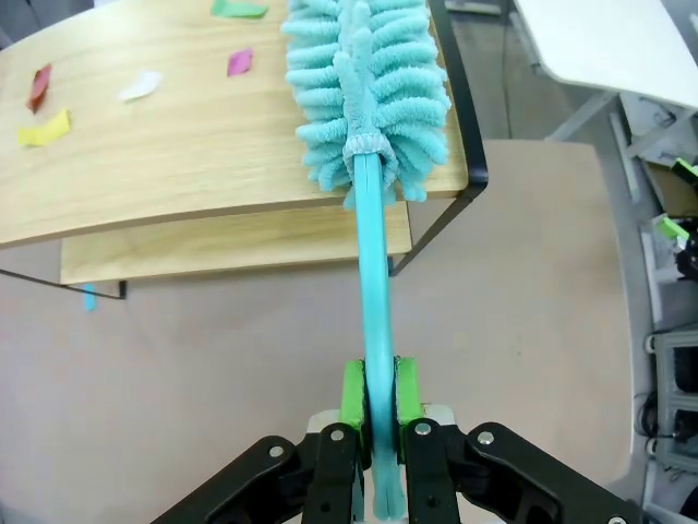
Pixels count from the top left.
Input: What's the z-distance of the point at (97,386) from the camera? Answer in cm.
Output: 50 cm
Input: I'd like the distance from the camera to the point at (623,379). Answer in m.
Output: 0.55 m
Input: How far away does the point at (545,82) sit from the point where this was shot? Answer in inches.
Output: 62 in
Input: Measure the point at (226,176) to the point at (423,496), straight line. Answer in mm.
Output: 183 mm
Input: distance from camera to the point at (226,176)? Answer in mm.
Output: 205 mm
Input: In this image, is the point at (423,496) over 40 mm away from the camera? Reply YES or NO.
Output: YES
